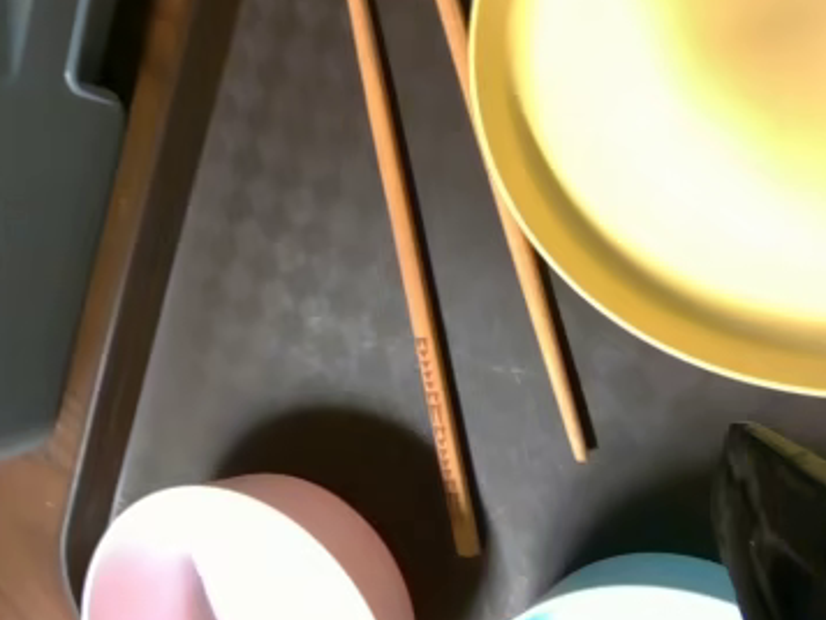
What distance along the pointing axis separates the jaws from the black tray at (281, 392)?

0.155 m

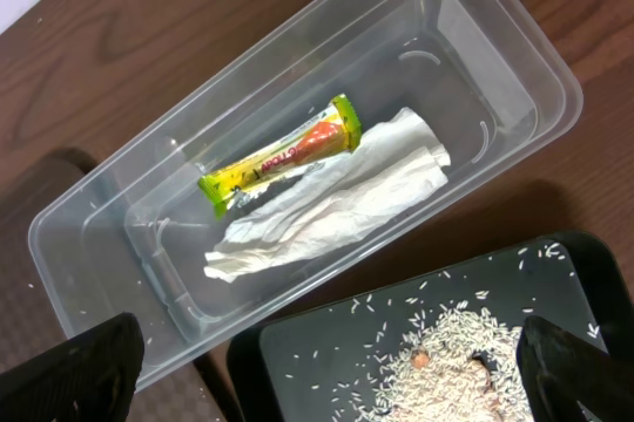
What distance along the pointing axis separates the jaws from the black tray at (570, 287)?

0.150 m

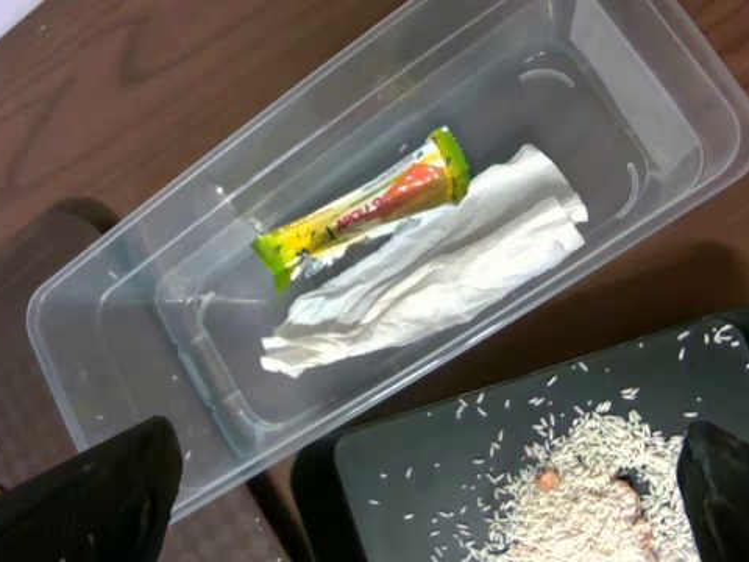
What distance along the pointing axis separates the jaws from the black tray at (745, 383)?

0.151 m

